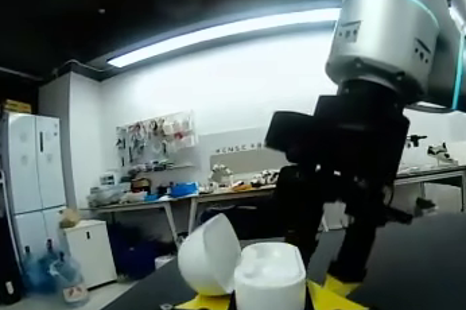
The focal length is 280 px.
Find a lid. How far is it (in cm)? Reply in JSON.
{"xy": [209, 251], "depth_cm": 9.7}
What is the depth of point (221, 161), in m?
3.186
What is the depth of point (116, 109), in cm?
339.2
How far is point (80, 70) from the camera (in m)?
2.990
